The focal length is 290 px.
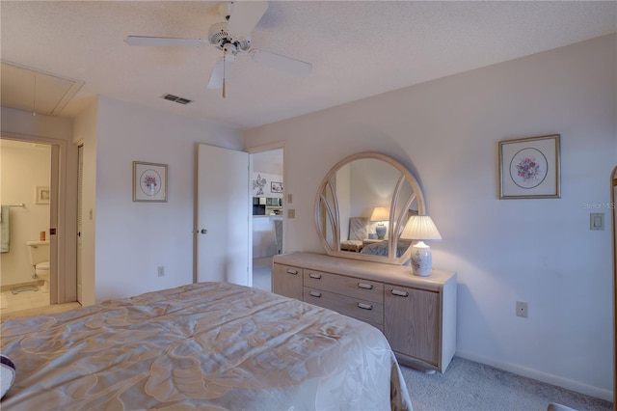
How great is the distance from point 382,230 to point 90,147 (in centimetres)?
318

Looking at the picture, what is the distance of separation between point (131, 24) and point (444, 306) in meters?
2.77

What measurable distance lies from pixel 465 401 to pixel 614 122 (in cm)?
201

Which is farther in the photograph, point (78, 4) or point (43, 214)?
point (43, 214)

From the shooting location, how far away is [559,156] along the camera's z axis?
78.6 inches

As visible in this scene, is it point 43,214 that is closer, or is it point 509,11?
point 509,11

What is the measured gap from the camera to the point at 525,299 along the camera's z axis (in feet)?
6.93

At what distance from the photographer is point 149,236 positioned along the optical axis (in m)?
3.27

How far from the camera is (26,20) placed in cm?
174

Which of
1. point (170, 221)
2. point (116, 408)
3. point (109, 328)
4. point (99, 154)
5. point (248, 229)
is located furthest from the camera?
point (248, 229)

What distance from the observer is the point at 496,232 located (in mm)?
2229

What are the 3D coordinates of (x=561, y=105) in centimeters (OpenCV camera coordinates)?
(175, -69, 201)

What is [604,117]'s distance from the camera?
1869 millimetres

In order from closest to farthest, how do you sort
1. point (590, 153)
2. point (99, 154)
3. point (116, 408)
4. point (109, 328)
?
point (116, 408) < point (109, 328) < point (590, 153) < point (99, 154)

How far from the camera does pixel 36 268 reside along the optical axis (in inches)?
165

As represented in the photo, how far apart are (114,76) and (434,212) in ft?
9.87

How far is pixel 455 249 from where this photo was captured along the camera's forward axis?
242 cm

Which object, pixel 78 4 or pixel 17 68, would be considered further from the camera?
pixel 17 68

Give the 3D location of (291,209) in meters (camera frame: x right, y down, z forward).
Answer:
(-0.21, 0.05, 3.61)

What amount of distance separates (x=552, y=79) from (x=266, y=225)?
5507 mm

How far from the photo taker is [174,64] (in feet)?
7.45

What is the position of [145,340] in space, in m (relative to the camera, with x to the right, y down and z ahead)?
(-0.68, 0.56, 1.21)

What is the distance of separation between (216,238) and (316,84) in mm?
2283
